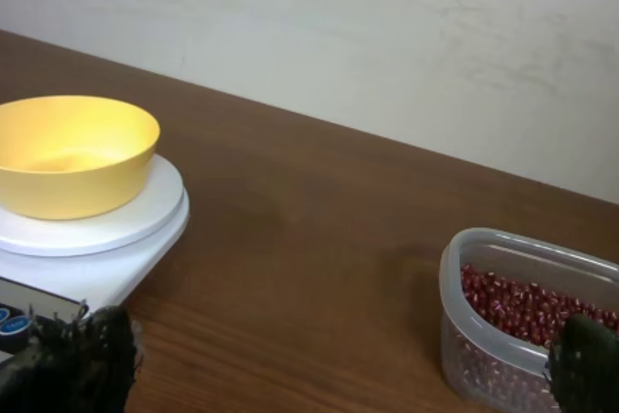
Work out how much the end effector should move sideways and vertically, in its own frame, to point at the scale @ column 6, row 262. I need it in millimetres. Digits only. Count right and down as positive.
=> [-216, 94]
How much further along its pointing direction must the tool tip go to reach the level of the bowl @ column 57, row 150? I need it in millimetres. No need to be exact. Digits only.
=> 252
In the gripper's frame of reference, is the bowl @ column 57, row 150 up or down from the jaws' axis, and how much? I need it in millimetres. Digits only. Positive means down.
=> 59
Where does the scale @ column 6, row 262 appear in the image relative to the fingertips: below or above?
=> above
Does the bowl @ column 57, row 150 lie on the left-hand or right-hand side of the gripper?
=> left
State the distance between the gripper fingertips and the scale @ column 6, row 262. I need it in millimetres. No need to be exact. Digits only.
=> 280
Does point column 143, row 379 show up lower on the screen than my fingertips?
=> yes
